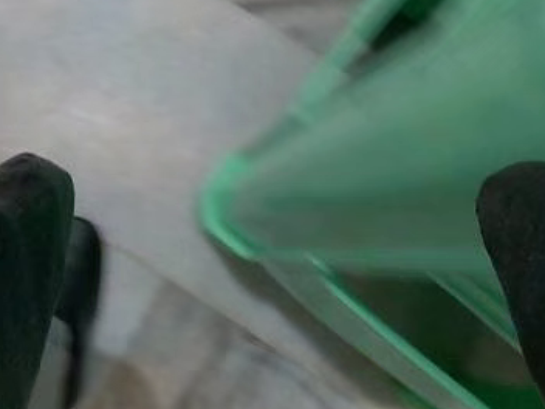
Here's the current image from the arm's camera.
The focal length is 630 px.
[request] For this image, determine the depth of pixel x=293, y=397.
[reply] 671 millimetres
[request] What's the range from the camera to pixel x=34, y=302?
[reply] 85 millimetres
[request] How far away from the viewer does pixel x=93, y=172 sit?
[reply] 656 millimetres
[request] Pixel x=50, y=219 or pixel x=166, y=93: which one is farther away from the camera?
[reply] pixel x=166, y=93
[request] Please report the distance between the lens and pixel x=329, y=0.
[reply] 728 millimetres
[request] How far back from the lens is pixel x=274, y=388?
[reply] 669 millimetres
